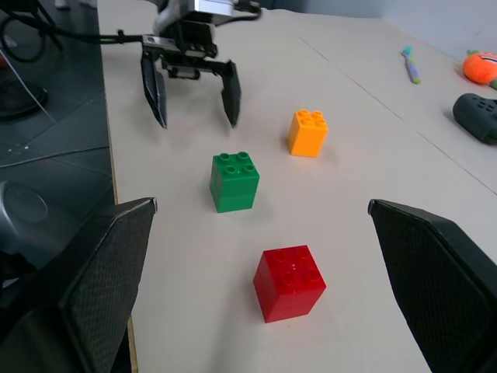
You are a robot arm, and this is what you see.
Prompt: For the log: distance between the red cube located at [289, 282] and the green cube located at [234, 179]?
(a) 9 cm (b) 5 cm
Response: (a) 9 cm

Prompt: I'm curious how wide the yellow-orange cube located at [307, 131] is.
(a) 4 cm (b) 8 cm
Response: (a) 4 cm

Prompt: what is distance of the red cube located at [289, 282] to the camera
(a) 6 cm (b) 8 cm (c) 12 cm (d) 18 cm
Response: (d) 18 cm

